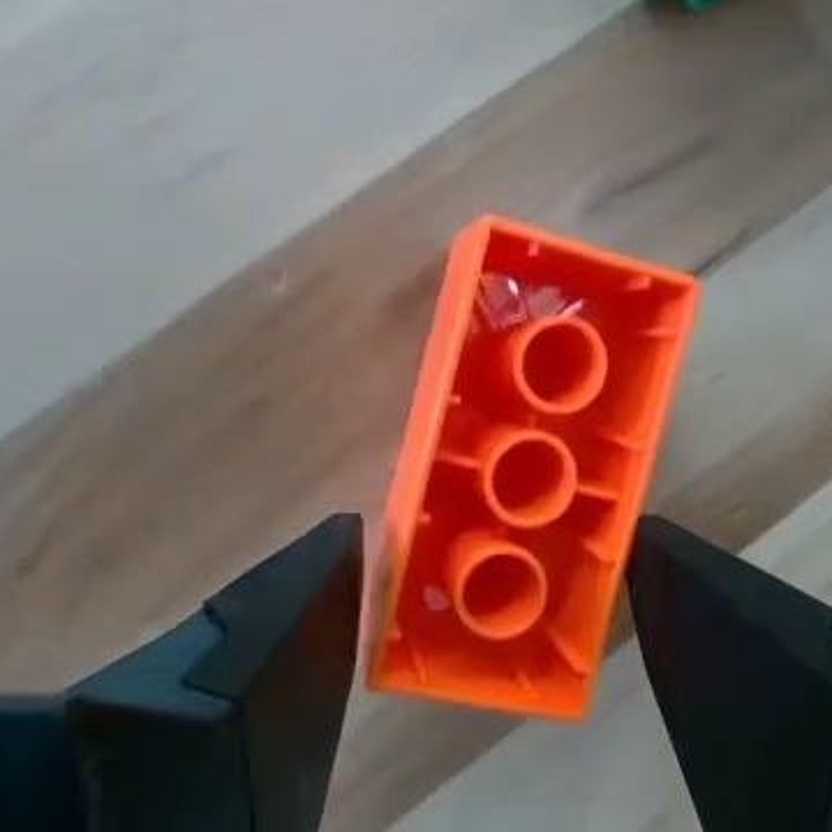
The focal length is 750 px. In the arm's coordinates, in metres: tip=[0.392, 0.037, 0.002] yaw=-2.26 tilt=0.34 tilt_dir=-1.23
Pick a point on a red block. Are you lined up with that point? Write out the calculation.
Red block: at (532, 463)
Where the gripper would land: (508, 554)
Error right in the picture ≈ 0.002 m
Error up in the picture ≈ 0.013 m
Picture right, in the arm's axes = (cos(yaw), sin(yaw)) = (cos(-2.26), sin(-2.26)) = (-0.636, -0.772)
Picture up, in the arm's axes = (-sin(yaw), cos(yaw)) = (0.772, -0.636)
Move = error right × picture right + error up × picture up = 0.002 × (-0.636, -0.772) + 0.013 × (0.772, -0.636) = (0.009, -0.010) m
New position = tip + move = (0.392, 0.037) + (0.009, -0.010) = (0.401, 0.027) m
Length of the move = √(0.009² + (-0.010)²) = 0.013 m
Lined up (within 0.02 m)? 0.013 < 0.02, so yes
